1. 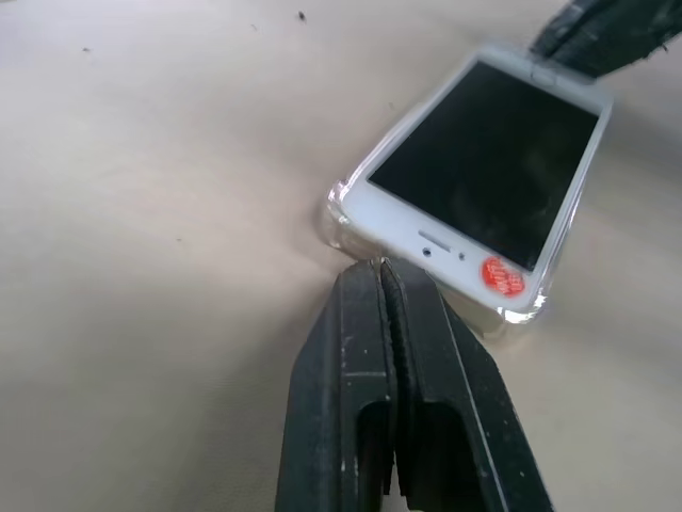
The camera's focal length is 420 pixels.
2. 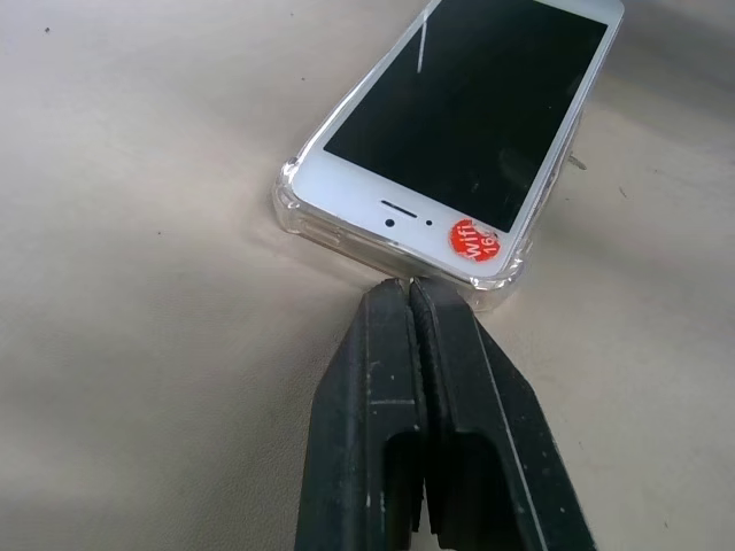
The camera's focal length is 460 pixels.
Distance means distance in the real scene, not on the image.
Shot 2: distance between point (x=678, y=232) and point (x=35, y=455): 0.156 m
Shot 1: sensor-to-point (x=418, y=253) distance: 0.104 m
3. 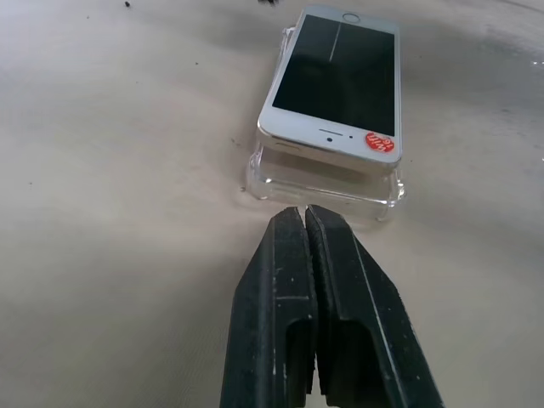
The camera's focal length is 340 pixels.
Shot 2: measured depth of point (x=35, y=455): 0.083 m
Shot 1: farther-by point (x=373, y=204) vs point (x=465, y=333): 0.043 m
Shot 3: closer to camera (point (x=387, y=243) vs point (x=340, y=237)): Point (x=340, y=237)
